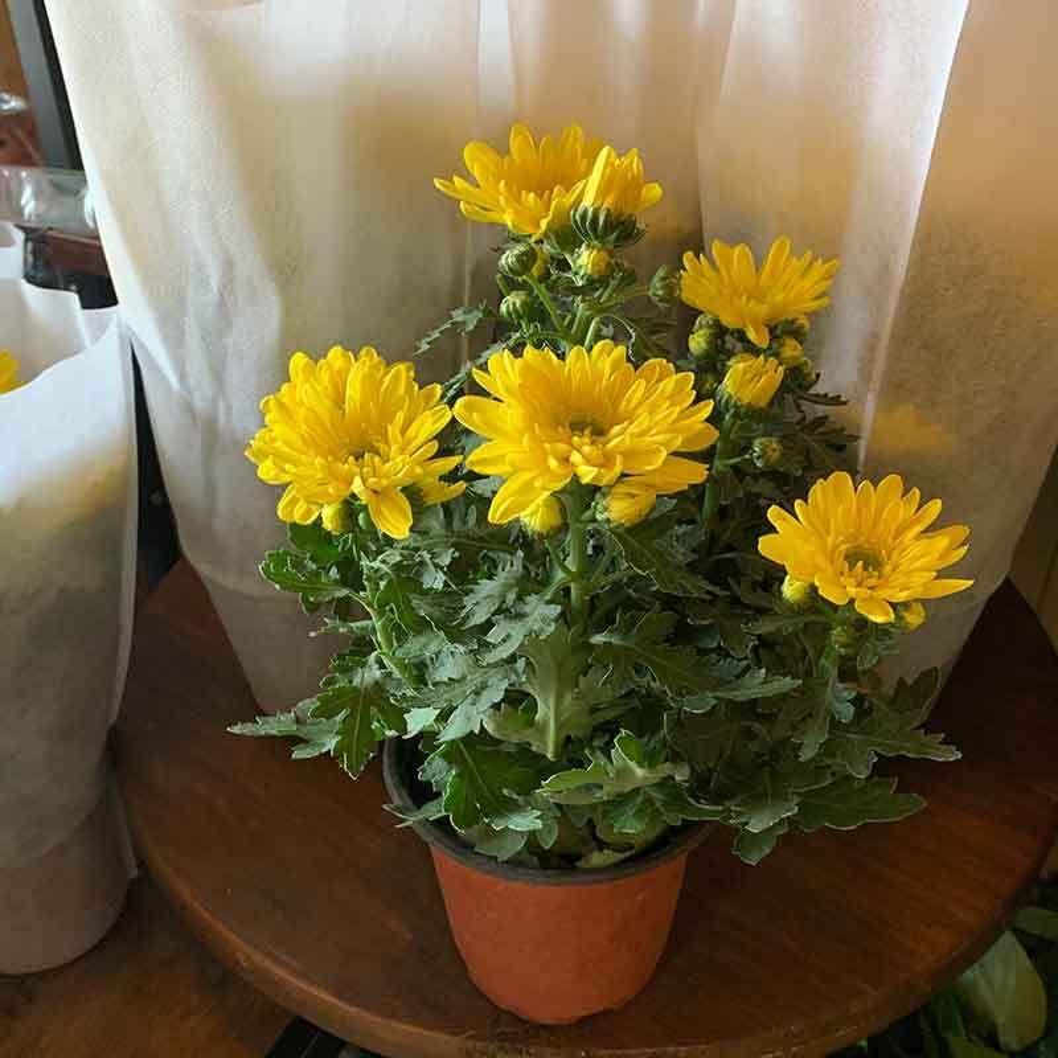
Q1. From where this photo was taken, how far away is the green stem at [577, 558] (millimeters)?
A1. about 623 millimeters

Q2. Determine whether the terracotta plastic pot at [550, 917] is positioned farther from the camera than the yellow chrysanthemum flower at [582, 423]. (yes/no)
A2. yes

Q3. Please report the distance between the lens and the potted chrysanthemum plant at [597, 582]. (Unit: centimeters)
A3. about 64.0 centimeters

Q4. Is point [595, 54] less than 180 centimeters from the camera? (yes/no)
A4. yes

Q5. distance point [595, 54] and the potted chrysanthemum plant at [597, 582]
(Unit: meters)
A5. about 0.260 meters

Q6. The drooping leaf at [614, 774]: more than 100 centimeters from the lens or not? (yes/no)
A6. no

